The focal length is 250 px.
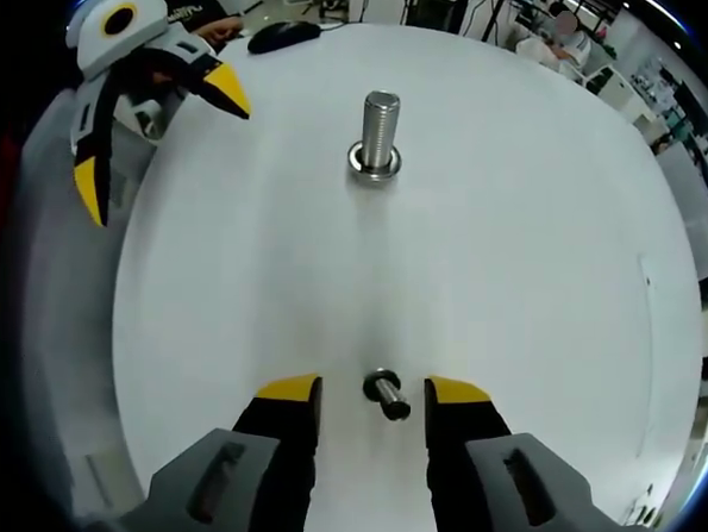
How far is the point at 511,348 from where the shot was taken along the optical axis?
0.14 metres

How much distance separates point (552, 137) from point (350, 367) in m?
0.33

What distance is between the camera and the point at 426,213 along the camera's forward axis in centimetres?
16.6

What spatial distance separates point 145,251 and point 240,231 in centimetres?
9.6

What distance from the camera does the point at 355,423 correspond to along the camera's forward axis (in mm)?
126

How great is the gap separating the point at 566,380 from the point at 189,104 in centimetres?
48.0

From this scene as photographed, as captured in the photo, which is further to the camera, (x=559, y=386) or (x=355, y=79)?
(x=355, y=79)

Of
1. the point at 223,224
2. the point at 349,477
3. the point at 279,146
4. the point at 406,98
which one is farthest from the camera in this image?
the point at 406,98

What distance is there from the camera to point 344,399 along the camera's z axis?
0.13 metres

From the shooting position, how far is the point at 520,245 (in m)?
0.16

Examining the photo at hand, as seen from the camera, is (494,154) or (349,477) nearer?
(349,477)

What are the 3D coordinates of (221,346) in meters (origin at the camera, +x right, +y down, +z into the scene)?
(-0.083, 0.050, 0.138)

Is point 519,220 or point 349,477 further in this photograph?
point 519,220

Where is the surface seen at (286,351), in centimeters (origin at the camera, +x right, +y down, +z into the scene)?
(-4.0, 5.0, 13.8)

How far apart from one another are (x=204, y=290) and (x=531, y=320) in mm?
227

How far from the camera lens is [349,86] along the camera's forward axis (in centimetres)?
21.2

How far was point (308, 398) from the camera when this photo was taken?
0.09 metres

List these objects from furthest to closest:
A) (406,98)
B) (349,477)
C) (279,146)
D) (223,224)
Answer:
1. (406,98)
2. (279,146)
3. (223,224)
4. (349,477)

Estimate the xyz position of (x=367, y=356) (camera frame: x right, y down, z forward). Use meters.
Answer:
(0.007, 0.052, 0.138)

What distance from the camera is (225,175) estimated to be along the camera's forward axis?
0.18 meters

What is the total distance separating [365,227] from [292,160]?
0.08 metres

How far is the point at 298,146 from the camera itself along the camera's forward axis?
0.603 ft
